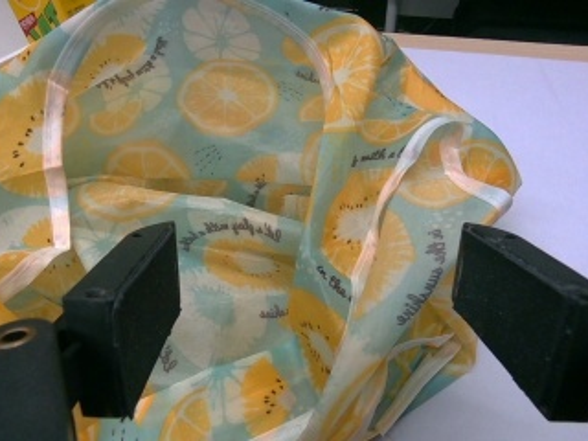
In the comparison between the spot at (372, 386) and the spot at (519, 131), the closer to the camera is the spot at (372, 386).
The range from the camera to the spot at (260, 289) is 16.7 cm.
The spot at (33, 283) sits 14.6 cm from the camera.
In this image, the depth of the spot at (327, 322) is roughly 12.9 cm.
